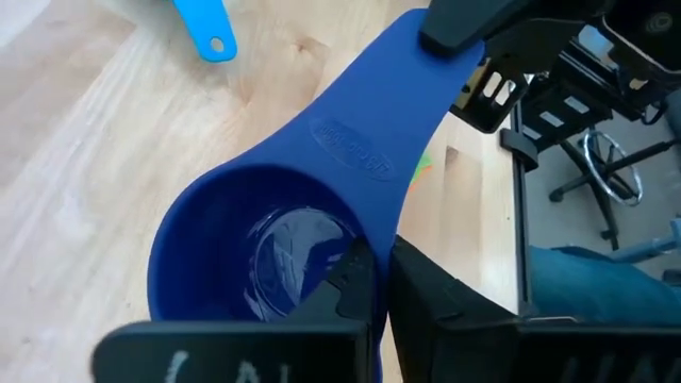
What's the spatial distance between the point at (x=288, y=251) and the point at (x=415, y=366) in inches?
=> 2.6 inches or so.
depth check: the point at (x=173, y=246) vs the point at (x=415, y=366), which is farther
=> It's the point at (x=173, y=246).
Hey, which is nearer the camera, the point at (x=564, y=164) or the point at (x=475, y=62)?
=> That would be the point at (x=475, y=62).
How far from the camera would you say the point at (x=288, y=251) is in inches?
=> The point at (x=288, y=251) sits about 4.9 inches away.
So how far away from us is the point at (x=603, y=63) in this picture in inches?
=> The point at (x=603, y=63) sits about 21.8 inches away.
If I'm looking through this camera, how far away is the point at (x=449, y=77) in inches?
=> Its depth is about 3.9 inches.
